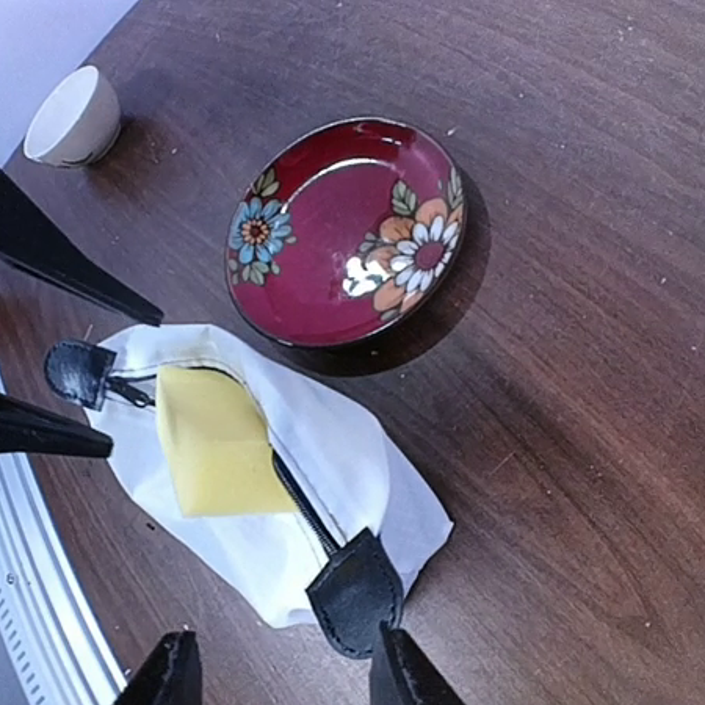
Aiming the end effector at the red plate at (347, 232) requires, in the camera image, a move up.
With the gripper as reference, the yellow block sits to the left.
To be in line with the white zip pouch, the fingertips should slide 0.022 metres to the right.
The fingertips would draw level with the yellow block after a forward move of 0.104 metres.
